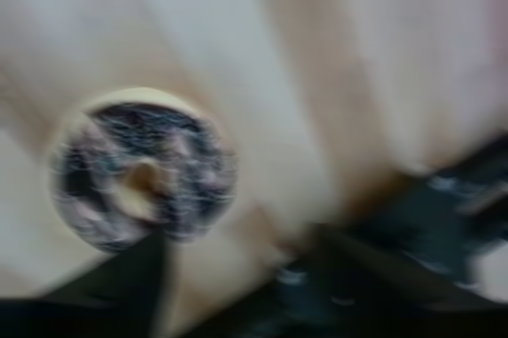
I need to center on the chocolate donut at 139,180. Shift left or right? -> left
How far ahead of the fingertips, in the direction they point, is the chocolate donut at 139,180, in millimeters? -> 47
